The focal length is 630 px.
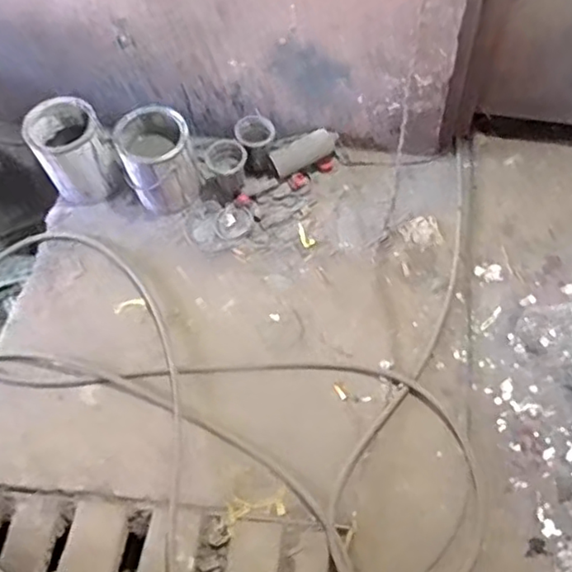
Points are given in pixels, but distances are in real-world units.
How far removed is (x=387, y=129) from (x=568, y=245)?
0.562 meters

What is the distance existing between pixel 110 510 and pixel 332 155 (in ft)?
3.428

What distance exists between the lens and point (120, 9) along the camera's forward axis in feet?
4.878

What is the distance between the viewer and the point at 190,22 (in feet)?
4.852

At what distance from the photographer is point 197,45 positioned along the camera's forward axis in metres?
1.537

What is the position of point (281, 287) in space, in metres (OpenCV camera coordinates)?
(-0.008, 0.006, 1.559)

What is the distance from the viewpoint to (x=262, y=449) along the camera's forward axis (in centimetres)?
137.4

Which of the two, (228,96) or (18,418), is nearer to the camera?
(18,418)

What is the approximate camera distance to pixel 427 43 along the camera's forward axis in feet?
4.608

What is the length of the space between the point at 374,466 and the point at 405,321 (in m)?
0.364

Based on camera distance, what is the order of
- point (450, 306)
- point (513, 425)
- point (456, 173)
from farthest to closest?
point (456, 173), point (450, 306), point (513, 425)

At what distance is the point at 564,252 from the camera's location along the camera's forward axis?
157.2 cm

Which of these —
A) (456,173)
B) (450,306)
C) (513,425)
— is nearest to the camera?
(513,425)

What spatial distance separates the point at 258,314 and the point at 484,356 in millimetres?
550

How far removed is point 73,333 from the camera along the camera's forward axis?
60.85 inches

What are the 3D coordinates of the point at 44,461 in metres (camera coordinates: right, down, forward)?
(-0.535, 0.394, 1.427)

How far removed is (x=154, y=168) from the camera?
156.3 centimetres

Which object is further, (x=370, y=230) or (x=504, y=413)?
(x=370, y=230)

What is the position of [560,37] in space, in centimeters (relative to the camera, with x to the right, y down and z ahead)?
(65.7, -59.1, 148.6)

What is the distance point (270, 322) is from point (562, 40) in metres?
0.973

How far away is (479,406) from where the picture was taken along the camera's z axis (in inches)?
54.14

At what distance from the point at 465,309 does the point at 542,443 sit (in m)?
0.370
